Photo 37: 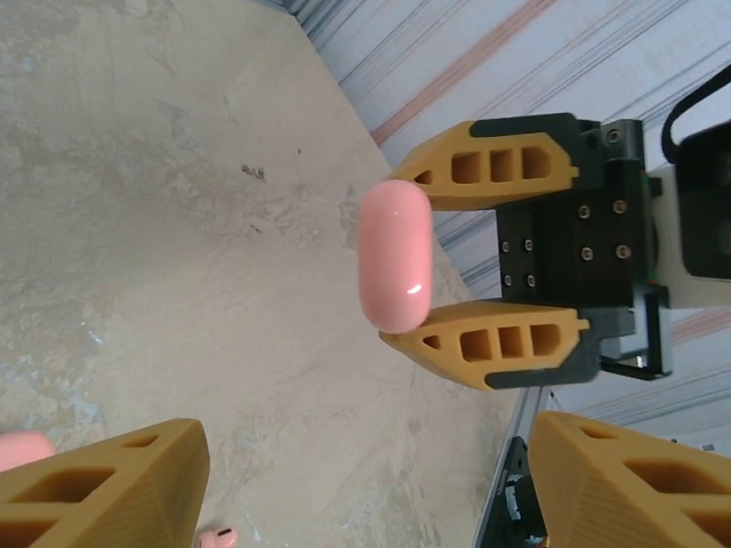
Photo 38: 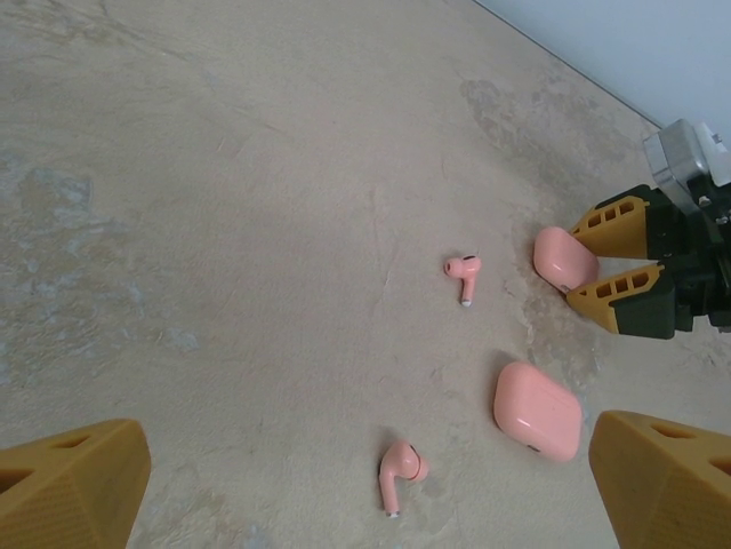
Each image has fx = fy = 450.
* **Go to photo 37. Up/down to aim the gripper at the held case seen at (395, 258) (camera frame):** up
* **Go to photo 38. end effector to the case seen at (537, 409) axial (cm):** 12.5
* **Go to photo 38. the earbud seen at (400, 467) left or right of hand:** right
